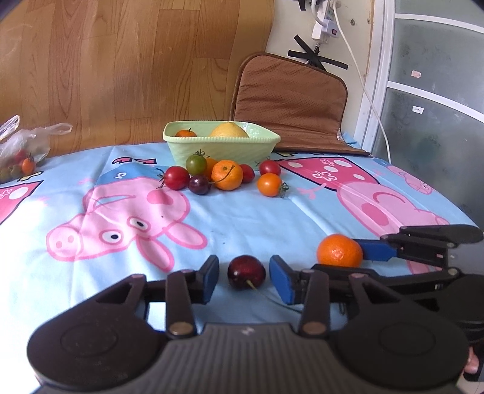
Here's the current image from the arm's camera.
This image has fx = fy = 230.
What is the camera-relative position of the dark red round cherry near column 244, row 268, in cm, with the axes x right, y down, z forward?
(-0.2, 3.9, 14.3)
